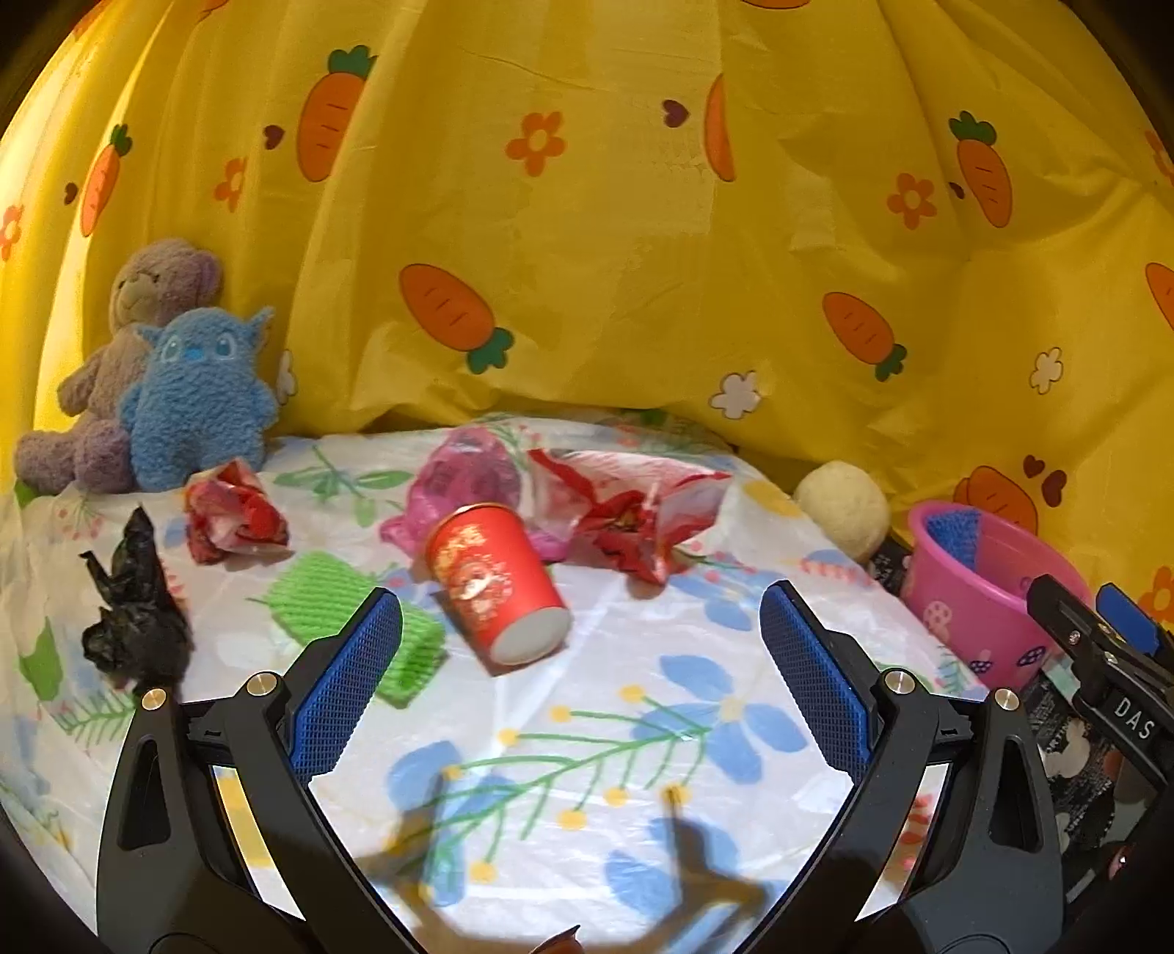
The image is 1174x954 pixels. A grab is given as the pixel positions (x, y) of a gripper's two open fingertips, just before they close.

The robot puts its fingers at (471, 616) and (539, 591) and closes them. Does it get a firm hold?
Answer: No

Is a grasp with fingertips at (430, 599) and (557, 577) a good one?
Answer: Yes

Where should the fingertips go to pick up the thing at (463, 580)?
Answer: [[434, 602], [554, 574]]

